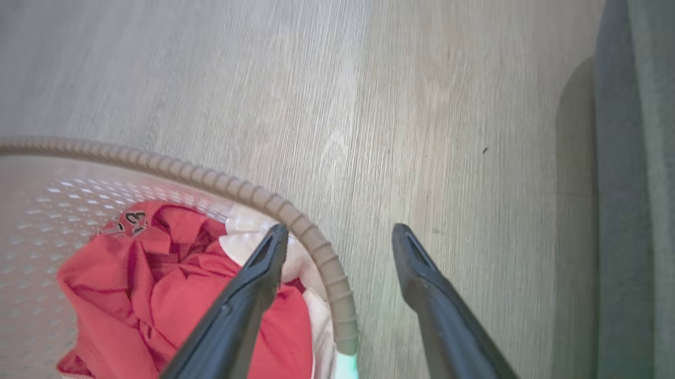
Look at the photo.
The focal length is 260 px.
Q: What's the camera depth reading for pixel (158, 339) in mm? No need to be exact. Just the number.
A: 183
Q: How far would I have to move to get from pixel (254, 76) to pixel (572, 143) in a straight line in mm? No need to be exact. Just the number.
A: 333
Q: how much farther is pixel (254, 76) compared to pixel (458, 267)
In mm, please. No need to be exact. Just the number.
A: 80
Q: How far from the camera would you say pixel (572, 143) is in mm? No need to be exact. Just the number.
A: 228
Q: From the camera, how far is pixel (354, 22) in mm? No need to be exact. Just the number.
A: 299
